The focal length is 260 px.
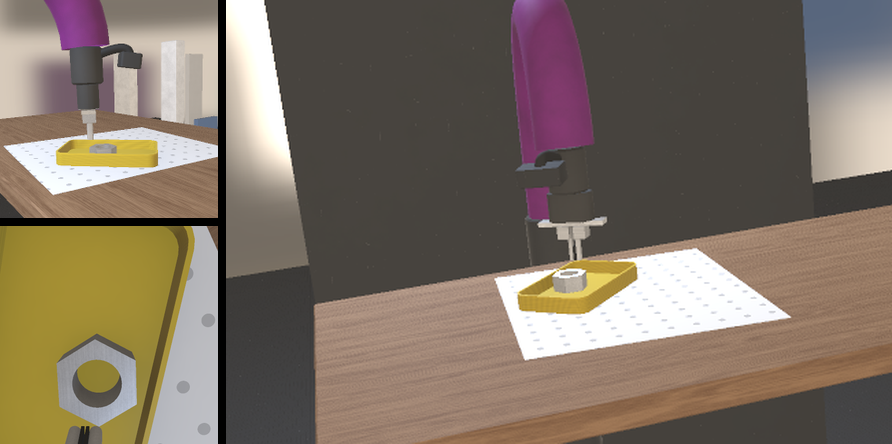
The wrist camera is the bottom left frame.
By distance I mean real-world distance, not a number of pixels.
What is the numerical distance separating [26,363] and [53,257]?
61 millimetres

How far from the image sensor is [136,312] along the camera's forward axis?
142 mm

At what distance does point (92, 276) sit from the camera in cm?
13.9

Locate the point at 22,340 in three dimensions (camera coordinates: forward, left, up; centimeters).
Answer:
(14.4, 4.9, -0.3)

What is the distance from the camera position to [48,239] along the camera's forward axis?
5.38 inches

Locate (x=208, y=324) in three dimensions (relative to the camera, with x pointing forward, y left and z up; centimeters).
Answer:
(14.7, -5.6, 0.6)

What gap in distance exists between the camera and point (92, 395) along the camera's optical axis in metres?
0.143

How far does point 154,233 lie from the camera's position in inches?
5.37

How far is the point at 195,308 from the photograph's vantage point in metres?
0.145

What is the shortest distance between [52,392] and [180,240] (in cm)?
10.8

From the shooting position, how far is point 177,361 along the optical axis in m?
0.150

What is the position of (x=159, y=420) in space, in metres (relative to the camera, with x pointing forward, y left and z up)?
(0.155, -0.030, -0.051)

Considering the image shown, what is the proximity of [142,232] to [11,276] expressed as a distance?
7.4 cm

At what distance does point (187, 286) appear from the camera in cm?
14.3

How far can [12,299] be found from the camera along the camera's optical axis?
141mm
